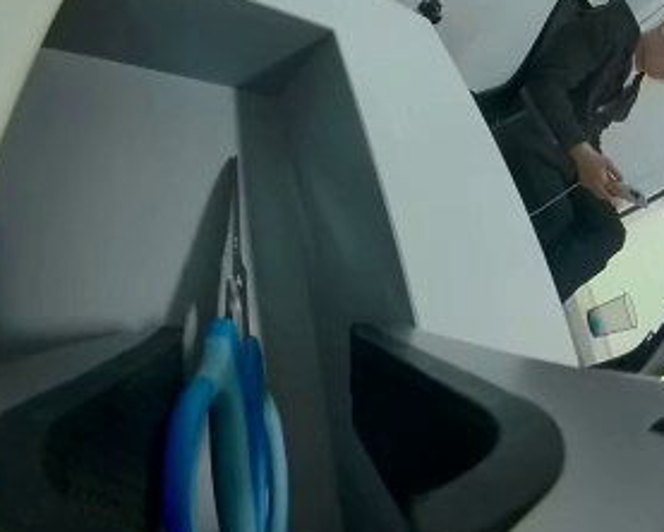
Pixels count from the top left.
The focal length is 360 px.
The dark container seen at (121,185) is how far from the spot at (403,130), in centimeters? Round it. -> 24 cm
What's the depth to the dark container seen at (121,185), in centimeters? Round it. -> 12 cm
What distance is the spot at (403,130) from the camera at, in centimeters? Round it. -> 29 cm
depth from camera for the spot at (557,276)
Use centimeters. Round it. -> 119 cm
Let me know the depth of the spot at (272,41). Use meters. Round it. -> 0.14 m
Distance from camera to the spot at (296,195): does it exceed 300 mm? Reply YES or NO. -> NO
